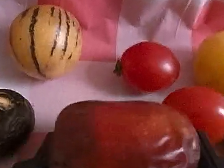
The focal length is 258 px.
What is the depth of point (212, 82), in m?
0.152
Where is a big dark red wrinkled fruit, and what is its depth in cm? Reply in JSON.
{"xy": [123, 157], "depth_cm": 8.5}
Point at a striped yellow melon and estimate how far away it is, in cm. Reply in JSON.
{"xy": [45, 41], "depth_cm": 13.1}
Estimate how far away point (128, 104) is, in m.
0.104
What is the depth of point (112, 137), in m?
0.089
